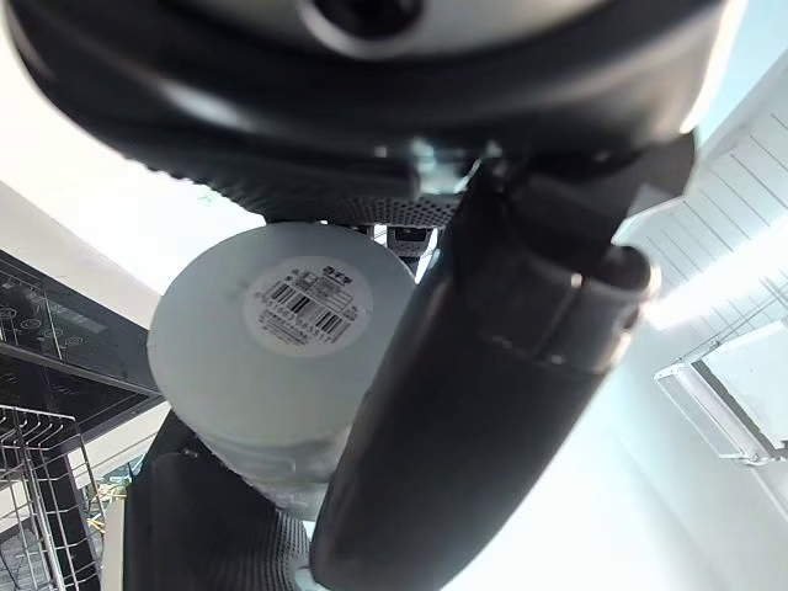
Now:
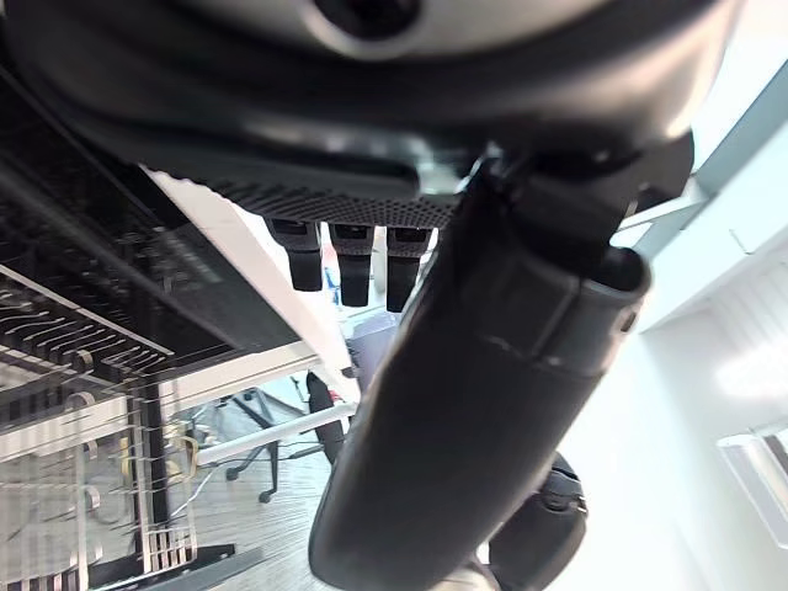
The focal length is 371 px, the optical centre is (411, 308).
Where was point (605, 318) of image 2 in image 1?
on the gripper
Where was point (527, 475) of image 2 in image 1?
on the gripper
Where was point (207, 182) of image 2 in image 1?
on the gripper
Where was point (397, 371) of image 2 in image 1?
on the gripper
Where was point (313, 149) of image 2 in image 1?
on the gripper
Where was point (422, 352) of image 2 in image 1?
on the gripper
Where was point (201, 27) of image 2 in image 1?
on the gripper
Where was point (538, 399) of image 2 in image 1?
on the gripper
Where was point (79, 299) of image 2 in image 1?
out of view
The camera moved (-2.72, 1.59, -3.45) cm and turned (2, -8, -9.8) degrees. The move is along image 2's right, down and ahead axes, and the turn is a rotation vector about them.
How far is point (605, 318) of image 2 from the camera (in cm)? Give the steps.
In image 1: it moves with the camera, so can't triangulate
Estimated depth ~ 5.3 cm
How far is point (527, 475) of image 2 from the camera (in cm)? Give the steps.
In image 1: it moves with the camera, so can't triangulate
Estimated depth ~ 6.5 cm
